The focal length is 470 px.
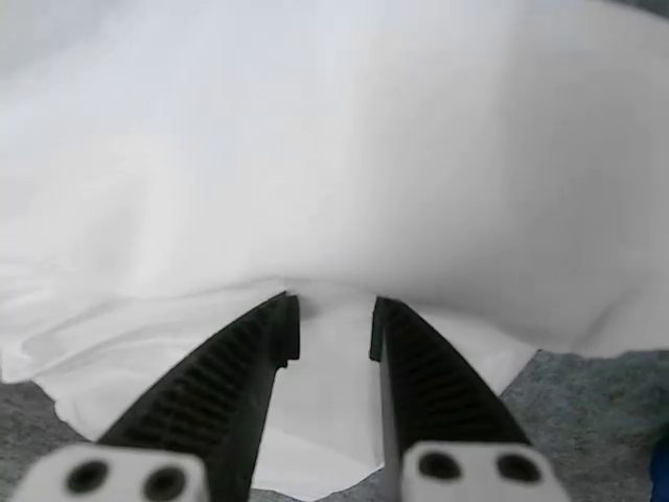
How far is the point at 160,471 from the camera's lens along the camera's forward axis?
73 mm

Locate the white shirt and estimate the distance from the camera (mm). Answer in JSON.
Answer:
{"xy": [366, 157], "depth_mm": 113}

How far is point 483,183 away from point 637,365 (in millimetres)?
84

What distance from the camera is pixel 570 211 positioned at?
116 millimetres

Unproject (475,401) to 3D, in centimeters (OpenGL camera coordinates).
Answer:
(2.8, -3.0, -9.1)

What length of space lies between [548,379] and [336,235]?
8.7 centimetres

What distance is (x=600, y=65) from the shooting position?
3.71 inches

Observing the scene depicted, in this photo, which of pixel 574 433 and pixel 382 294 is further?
pixel 574 433

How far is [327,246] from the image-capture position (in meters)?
0.126

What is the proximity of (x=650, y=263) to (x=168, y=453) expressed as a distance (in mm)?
120

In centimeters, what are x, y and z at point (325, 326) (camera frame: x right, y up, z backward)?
(-0.1, -2.4, -13.8)

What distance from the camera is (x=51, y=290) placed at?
136 mm

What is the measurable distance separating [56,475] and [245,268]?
0.069 meters

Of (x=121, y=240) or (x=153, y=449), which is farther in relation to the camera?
(x=121, y=240)

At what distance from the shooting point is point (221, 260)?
13.1cm

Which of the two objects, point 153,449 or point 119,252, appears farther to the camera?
point 119,252

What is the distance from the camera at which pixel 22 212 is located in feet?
0.407

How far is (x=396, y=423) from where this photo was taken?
8.6 centimetres
